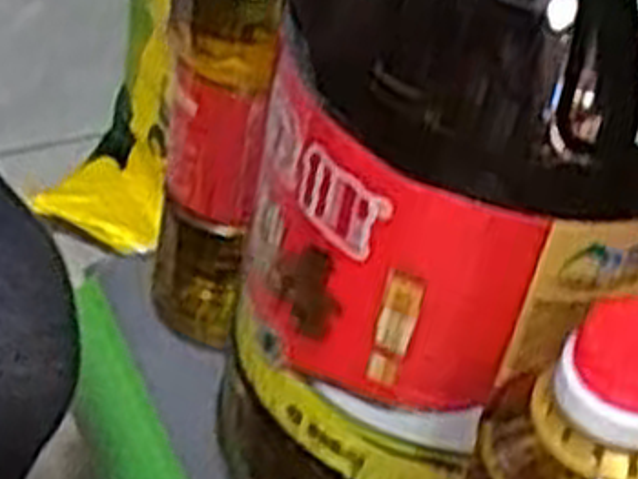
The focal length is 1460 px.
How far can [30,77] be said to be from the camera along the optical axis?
1003mm

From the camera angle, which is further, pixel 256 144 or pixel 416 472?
pixel 256 144

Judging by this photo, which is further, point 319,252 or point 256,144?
point 256,144

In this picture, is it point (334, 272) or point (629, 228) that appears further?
point (334, 272)

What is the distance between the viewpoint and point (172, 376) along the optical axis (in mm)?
625

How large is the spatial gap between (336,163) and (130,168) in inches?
18.79

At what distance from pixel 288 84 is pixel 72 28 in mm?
595

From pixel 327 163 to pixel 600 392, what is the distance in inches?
4.61

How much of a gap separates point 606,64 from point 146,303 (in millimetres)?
273

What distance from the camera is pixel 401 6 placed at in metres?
0.482

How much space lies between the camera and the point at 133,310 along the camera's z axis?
0.644 m

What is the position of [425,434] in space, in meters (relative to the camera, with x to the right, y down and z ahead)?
(0.034, 0.062, 0.476)

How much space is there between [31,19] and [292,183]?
598 millimetres

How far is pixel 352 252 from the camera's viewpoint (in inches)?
17.53

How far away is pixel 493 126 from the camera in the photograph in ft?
1.634

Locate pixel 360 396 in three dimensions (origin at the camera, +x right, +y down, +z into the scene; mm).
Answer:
(13, 50, 476)

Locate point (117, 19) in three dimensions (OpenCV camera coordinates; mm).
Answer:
(-140, -154, 1002)

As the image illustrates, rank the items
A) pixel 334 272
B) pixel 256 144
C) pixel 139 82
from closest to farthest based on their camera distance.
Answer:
1. pixel 334 272
2. pixel 256 144
3. pixel 139 82

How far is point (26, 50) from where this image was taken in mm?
1003

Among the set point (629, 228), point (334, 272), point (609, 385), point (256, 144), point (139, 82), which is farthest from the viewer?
point (139, 82)

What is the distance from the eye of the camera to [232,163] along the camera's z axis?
56.2 cm

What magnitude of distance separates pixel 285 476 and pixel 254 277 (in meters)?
0.103

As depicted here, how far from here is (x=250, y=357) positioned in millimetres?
517
